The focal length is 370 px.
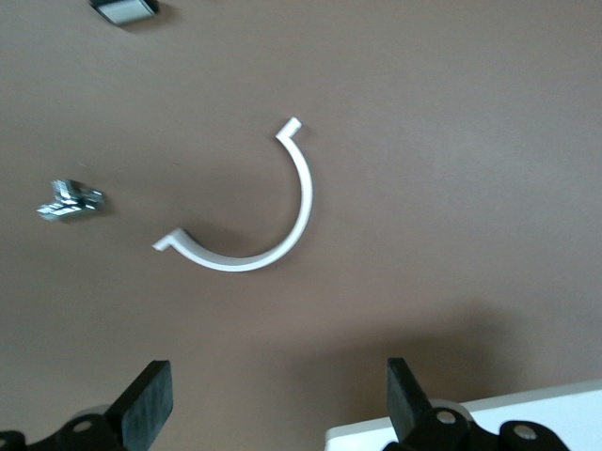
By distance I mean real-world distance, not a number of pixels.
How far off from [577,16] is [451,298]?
0.292 metres

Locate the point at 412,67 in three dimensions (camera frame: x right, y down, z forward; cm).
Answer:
(10.4, -15.6, 34.8)

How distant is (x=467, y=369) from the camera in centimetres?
41.1

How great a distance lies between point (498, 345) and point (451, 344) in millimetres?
52

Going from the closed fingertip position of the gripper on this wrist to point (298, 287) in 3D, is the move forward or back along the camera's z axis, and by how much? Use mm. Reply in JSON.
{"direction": "forward", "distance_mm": 235}

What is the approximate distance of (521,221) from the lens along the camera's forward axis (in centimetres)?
37.4

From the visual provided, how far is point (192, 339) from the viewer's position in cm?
41.8

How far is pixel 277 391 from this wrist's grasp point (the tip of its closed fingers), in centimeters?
29.3

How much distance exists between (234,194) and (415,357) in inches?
10.64

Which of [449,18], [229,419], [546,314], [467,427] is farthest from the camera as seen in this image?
[229,419]

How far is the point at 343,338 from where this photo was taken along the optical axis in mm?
410

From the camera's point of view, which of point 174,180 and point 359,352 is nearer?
point 174,180

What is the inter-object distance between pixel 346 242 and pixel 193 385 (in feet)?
0.819

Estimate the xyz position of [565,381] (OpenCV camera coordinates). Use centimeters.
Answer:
(29.7, 17.2, 40.9)

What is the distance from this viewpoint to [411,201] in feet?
1.229

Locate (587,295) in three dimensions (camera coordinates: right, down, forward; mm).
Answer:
(304, 71, 387)

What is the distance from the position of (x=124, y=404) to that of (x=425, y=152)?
334 mm

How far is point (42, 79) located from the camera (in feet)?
1.195

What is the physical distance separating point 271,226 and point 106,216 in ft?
0.586

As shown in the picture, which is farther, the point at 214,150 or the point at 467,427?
the point at 214,150

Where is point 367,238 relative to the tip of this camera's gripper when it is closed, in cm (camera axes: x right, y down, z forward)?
(7.7, -5.3, 22.0)

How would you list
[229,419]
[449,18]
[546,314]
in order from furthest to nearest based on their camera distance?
[229,419]
[546,314]
[449,18]

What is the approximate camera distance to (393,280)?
0.393 metres

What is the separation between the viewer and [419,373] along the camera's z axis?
415 mm

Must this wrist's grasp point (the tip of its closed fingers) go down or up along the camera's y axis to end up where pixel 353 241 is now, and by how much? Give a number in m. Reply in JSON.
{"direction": "up", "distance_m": 0.049}

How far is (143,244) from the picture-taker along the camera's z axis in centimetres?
39.6

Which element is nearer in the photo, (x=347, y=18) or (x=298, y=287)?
(x=347, y=18)
